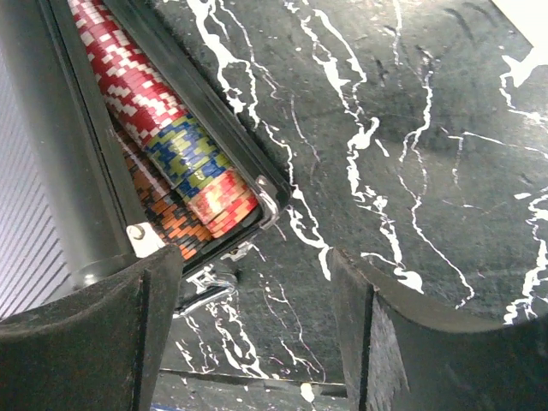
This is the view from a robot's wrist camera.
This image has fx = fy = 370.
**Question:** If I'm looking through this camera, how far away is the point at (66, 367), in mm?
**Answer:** 66 mm.

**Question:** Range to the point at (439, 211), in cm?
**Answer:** 21.0 cm.

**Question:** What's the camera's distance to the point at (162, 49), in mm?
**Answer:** 213 mm.

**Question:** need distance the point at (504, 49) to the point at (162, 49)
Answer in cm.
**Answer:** 17.5 cm.

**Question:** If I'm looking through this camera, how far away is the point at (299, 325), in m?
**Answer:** 0.302 m.

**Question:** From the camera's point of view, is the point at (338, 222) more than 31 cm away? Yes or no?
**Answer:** No.

